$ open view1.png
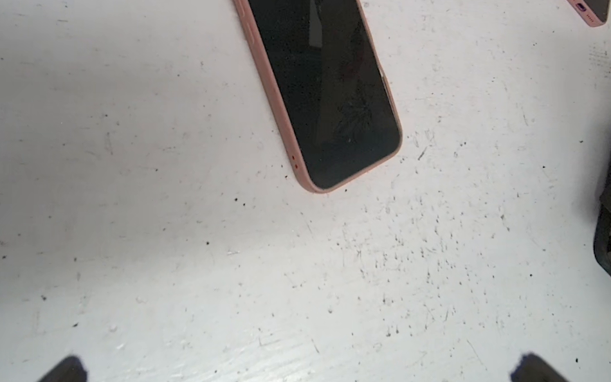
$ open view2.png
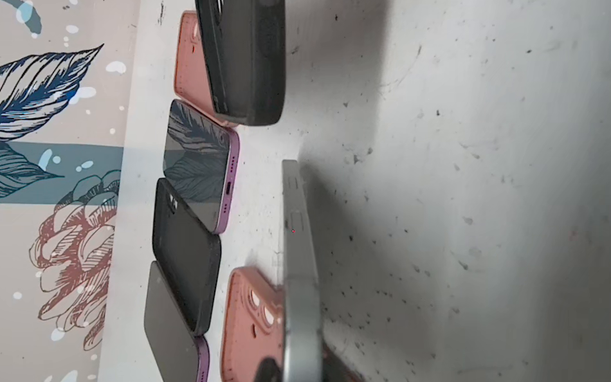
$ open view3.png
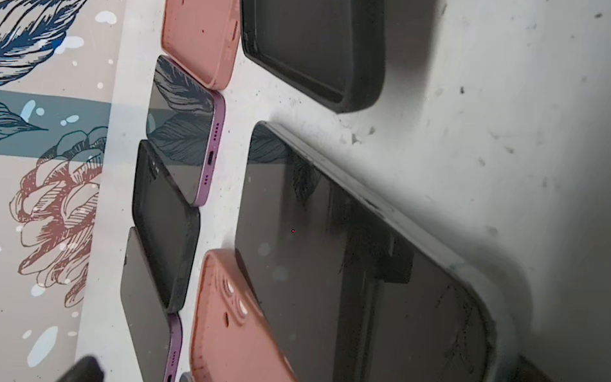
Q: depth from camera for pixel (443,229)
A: I'd say 5 in.
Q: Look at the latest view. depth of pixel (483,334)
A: The camera is 4 in from pixel (483,334).
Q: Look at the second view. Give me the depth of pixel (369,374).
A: 7 in.
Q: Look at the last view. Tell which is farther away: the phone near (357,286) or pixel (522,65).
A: The phone near (357,286) is the farther one.
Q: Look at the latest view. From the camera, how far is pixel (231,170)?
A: I'd say 10 in.
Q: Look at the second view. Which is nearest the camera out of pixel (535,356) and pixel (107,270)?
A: That would be pixel (535,356).
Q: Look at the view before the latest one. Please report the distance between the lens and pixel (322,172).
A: Depth: 8 in.
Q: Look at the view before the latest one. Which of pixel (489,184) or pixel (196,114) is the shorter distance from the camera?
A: Pixel (489,184) is closer.
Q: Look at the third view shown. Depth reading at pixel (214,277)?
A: Somewhere near 10 in.
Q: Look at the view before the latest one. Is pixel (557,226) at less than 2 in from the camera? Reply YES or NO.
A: NO.
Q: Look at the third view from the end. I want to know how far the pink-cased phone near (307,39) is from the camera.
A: About 9 in from the camera.
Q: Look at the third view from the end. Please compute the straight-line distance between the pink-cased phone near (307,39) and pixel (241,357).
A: Somewhere around 6 in.
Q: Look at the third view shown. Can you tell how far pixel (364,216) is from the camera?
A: It's roughly 6 in from the lens.
